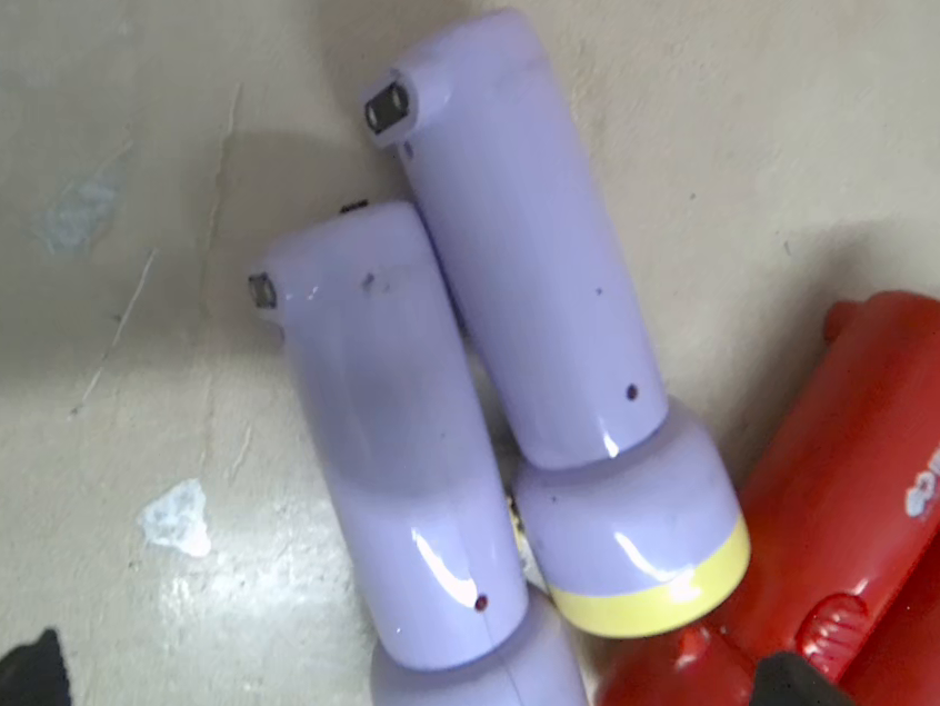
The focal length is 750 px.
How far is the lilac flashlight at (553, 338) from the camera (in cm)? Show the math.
Physical size ≈ 11.8 cm
Edge pixels: (426, 43), (678, 625)
Size in the image = √((678 − 426)² + (625 − 43)²) = 634 px
Distance = focal length × physical size ÷ size in the image = 750 × 11.8 ÷ 634 = 14.0 cm
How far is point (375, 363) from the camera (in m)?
0.142
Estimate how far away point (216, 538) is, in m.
0.175
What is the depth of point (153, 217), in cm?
16.7
